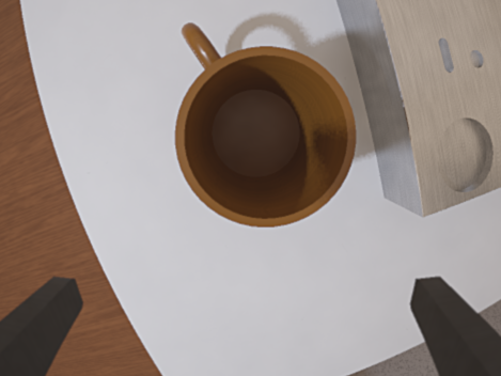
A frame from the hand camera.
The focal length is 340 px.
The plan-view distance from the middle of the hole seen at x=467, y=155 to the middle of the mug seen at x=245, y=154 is 5 inches.
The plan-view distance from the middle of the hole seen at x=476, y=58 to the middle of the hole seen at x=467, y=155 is 3 inches.
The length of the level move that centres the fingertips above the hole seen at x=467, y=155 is 6 inches.
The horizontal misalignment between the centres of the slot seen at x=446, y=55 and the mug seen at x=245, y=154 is 5 inches.
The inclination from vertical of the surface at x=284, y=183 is 5°.
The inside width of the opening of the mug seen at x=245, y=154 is 3 inches.
